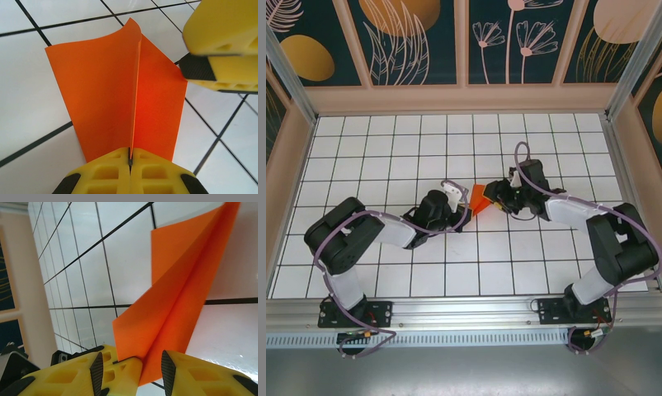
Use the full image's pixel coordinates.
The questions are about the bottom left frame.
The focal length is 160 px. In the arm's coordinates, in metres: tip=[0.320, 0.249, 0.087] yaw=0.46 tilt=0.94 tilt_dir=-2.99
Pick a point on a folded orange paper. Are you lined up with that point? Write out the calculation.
Folded orange paper: pixel (182, 290)
Going straight down, the gripper lands at: (200, 328)
Error right in the image ≈ -0.014 m
Error up in the image ≈ 0.033 m
Image right, in the arm's axes = (cos(yaw), sin(yaw)) = (cos(0.46), sin(0.46)) = (0.896, 0.444)
Image up, in the arm's axes = (-sin(yaw), cos(yaw)) = (-0.444, 0.896)
Move = error right × image right + error up × image up = -0.014 × (0.896, 0.444) + 0.033 × (-0.444, 0.896) = (-0.027, 0.023) m
Target = tip + move = (0.320, 0.249) + (-0.027, 0.023) = (0.293, 0.272) m
Length of the move = √((-0.027)² + 0.023²) = 0.035 m
Lined up (within 0.02 m)? 0.035 ≥ 0.02, so no
